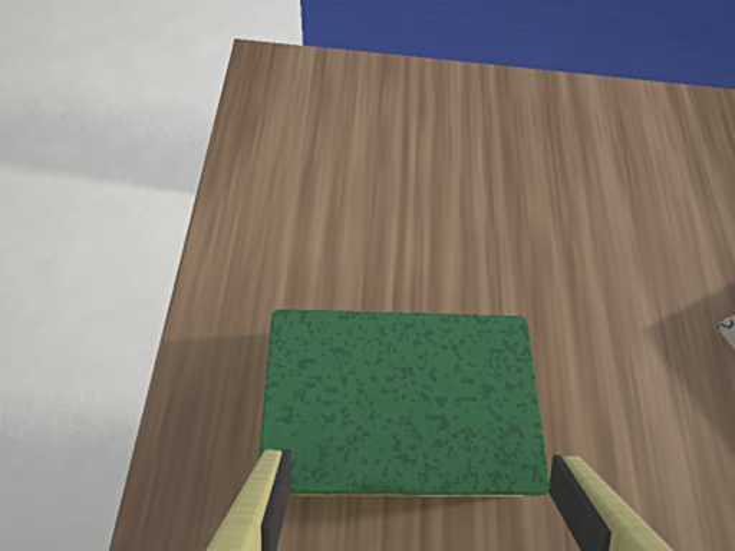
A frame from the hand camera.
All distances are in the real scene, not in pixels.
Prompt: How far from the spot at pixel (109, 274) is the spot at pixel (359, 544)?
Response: 0.911 meters

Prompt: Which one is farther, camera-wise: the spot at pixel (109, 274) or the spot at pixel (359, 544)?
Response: The spot at pixel (109, 274)

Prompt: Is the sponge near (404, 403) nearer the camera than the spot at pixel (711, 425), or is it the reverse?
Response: The sponge near (404, 403)

